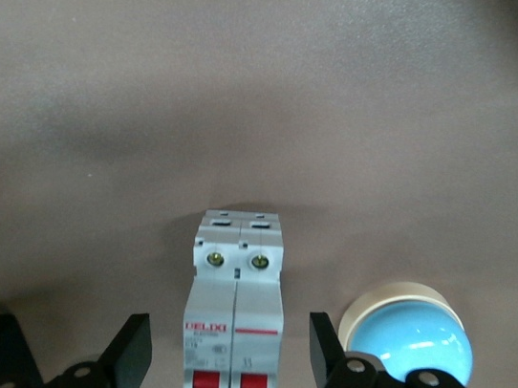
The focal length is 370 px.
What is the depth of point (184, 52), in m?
0.16
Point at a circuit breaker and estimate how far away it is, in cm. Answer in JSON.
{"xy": [233, 319], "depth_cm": 13.3}
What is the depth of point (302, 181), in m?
0.18
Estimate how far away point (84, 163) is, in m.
0.18
